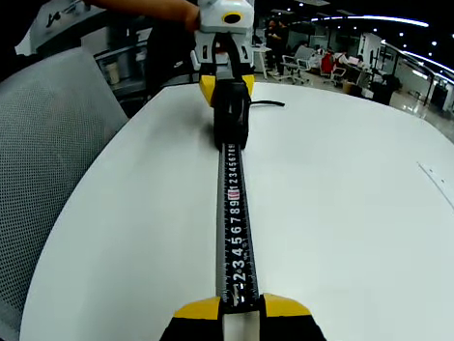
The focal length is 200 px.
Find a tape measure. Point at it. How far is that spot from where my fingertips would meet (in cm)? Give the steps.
Where the fingertips would meet: at (250, 294), depth ≈ 12.5 cm
Tape measure: at (237, 280), depth ≈ 12.8 cm
Forward = object depth - fingertip depth = 12.8 - 12.5 = 0.3 cm
Right of the fingertips ≈ -0.9 cm
Down from the fingertips ≈ -0.9 cm
Straight-line distance = √(forward² + right² + down²) = √(0.3² + (-0.9)² + (-0.9)²) = 1.3 cm
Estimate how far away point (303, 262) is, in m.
0.156
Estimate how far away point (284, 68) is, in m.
3.859
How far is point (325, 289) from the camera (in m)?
0.139
